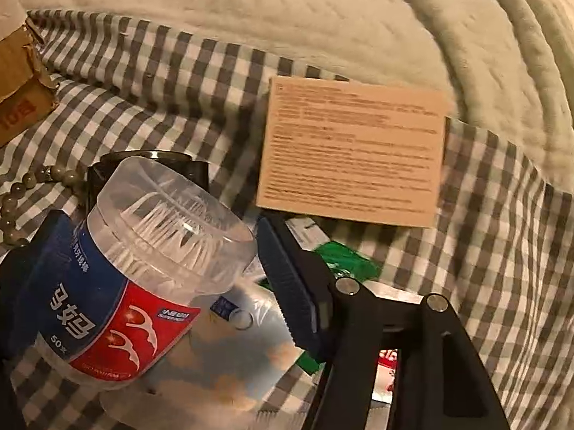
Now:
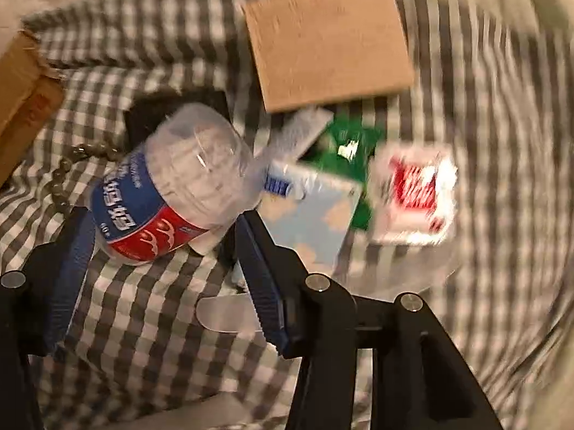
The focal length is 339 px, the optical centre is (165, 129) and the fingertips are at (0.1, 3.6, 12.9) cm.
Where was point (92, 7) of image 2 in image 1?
[112, 23]
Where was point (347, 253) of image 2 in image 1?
[290, 385]
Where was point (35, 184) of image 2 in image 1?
out of view
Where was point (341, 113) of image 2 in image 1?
[339, 234]
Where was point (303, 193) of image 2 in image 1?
[249, 322]
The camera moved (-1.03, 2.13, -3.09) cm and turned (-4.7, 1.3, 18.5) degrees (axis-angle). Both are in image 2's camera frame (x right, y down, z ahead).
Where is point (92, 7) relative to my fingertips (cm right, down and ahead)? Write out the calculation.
Match in image 1: (112, 23)
Lens distortion: too large to triangulate
Estimated depth ≈ 28.5 cm
Right of the camera ≈ -6.6 cm
Down from the camera ≈ -10.9 cm
Offset = (right, down, depth) - fingertips = (-6.6, -10.9, 28.5) - (0.1, 3.6, 12.9) = (-6.7, -14.5, 15.6) cm
Between the fingers? no
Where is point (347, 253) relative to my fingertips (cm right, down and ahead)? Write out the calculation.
Match in image 1: (290, 385)
Lens distortion: too large to triangulate
Estimated depth ≈ 16.7 cm
Right of the camera ≈ 10.6 cm
Down from the camera ≈ 7.3 cm
Offset = (right, down, depth) - fingertips = (10.6, 7.3, 16.7) - (0.1, 3.6, 12.9) = (10.5, 3.7, 3.8) cm
Between the fingers? no
